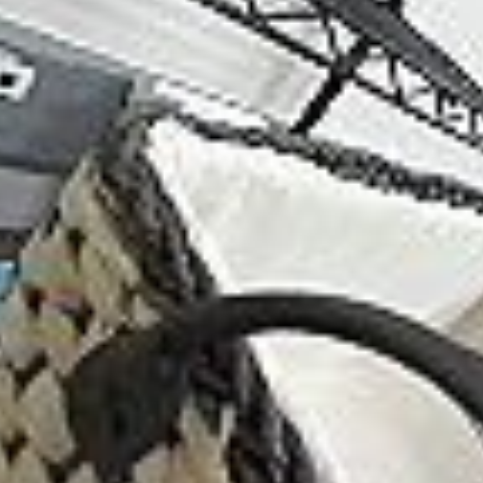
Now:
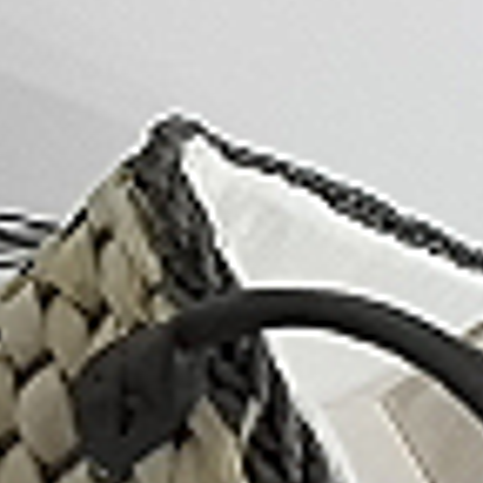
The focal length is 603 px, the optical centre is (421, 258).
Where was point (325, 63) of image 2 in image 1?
out of view
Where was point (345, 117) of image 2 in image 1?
out of view
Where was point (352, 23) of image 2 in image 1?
out of view
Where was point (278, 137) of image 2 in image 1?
out of view
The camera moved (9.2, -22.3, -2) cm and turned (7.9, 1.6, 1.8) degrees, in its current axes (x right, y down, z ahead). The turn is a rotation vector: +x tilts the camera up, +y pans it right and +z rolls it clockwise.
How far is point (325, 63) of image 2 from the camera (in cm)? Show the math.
Match in image 1: out of view, so can't triangulate
Depth ≈ 70.1 cm
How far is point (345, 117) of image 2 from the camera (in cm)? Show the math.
Match in image 1: out of view, so can't triangulate
Depth ≈ 77.9 cm
